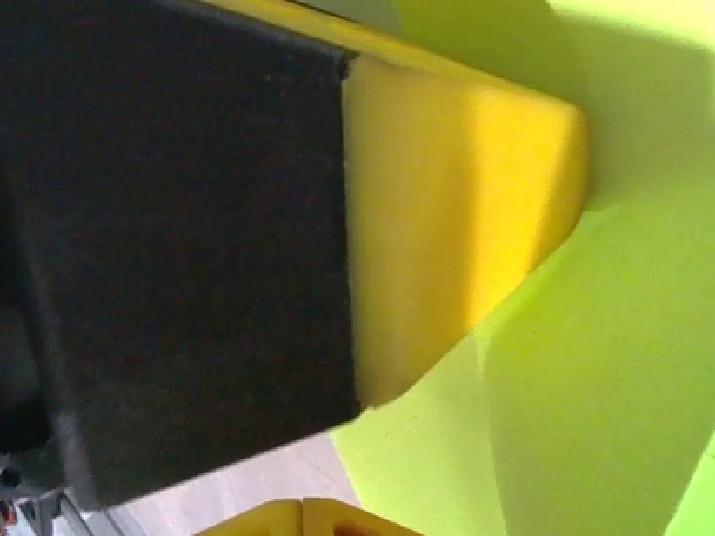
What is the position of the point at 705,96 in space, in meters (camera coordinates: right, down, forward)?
(0.037, -0.018, 0.076)

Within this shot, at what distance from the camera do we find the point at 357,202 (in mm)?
60

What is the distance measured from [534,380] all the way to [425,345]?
3.7cm

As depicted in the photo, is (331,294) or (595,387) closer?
(331,294)

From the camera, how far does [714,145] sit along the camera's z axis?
7.7 cm

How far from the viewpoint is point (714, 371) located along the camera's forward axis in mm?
83

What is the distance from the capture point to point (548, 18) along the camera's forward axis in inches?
3.37

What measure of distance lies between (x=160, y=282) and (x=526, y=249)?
42mm

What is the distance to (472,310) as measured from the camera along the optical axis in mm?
75

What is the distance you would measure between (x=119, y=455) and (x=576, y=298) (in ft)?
0.199

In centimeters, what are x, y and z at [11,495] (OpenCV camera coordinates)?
(-4.2, 2.8, 7.9)

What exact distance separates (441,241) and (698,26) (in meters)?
0.036

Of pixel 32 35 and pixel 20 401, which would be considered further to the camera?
pixel 20 401

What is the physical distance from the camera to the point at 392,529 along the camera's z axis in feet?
0.261

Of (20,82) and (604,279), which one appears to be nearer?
(20,82)

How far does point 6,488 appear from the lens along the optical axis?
0.259ft

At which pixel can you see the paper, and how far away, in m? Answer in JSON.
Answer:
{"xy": [682, 350], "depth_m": 0.085}

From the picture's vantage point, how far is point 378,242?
0.203ft
